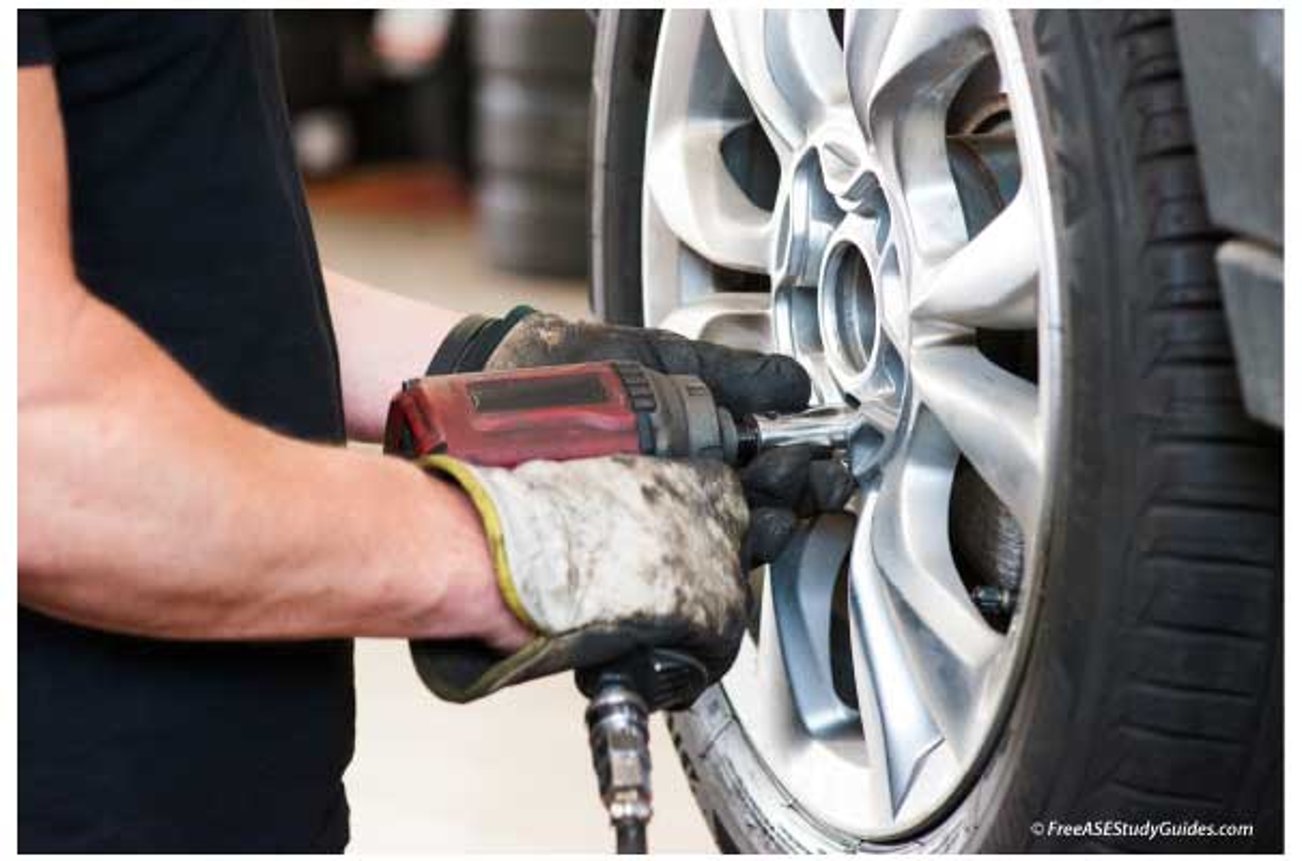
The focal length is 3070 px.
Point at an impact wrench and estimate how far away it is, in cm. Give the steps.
Location: (605, 431)
Opposite edges: (567, 367), (644, 849)
Apparent size = √((644 - 567)² + (849 - 367)²) = 488 px
Actual size ≈ 23.2 cm
Depth = focal length · actual size / apparent size = 3070 · 23.2 / 488 = 146.0 cm
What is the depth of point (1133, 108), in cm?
128.3
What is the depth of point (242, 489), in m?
1.26
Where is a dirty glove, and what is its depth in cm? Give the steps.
Location: (627, 345)
Opposite edges: (450, 332), (808, 384)
Apparent size = √((808 - 450)² + (384 - 332)²) = 362 px
Actual size ≈ 19.1 cm
Depth = focal length · actual size / apparent size = 3070 · 19.1 / 362 = 162.0 cm
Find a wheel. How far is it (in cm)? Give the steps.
Location: (978, 418)
Opposite edges: (836, 18), (1094, 844)
Apparent size = √((1094 - 836)² + (844 - 18)²) = 865 px
Actual size ≈ 41.8 cm
Depth = focal length · actual size / apparent size = 3070 · 41.8 / 865 = 148.4 cm
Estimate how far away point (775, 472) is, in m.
1.51
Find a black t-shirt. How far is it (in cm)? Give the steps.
Location: (263, 360)
Opposite edges: (186, 11), (192, 844)
Apparent size = √((192 - 186)² + (844 - 11)²) = 833 px
Actual size ≈ 37.6 cm
Depth = focal length · actual size / apparent size = 3070 · 37.6 / 833 = 138.6 cm
